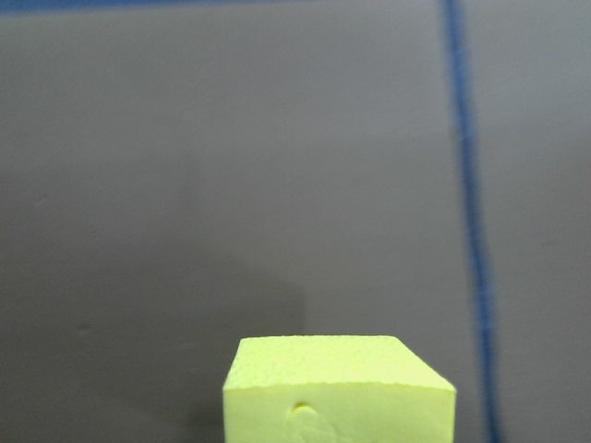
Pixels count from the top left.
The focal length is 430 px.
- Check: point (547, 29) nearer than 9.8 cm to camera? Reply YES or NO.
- NO.
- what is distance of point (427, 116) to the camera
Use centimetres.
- 23.2 cm.
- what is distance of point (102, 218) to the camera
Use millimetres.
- 213 mm.
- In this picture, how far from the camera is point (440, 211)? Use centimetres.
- 22.9 cm.
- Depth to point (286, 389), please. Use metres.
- 0.120 m.
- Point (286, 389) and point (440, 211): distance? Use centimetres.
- 14.4 cm.
